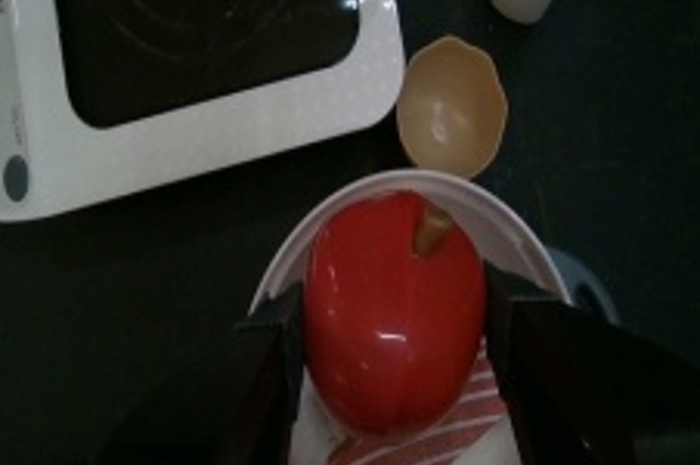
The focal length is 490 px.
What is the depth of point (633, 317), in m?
0.214
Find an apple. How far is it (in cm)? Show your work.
Pixel: (394, 289)
Opposite edges: (305, 314), (481, 314)
Apparent size = 481 - 305 = 176 px
Actual size ≈ 4.5 cm
Distance from the camera = focal length × actual size / apparent size = 490 × 4.5 / 176 = 12.5 cm
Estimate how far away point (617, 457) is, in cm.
7.7
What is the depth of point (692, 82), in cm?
22.3
